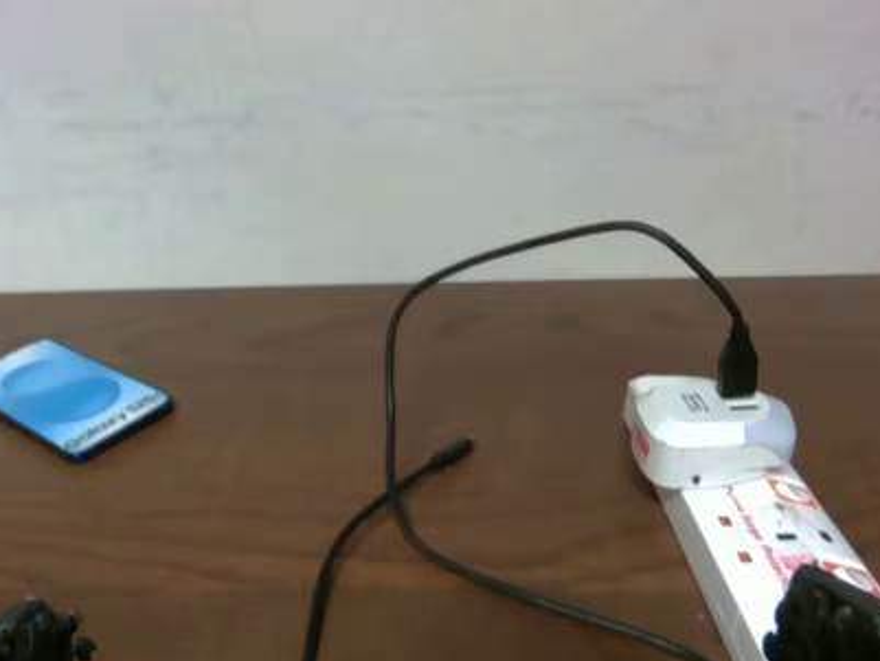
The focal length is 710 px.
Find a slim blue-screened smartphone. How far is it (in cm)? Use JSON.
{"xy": [69, 398], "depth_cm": 44.8}
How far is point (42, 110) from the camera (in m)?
0.548
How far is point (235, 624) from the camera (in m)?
0.308
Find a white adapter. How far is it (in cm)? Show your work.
Pixel: (714, 442)
Endpoints: (688, 559), (815, 498)
Size in pixels = √((815 − 688)² + (559 − 498)²) = 141 px
Real size ≈ 6.6 cm
Depth = focal length × real size / size in pixels = 710 × 6.6 / 141 = 33.2 cm
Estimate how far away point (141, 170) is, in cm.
57.0
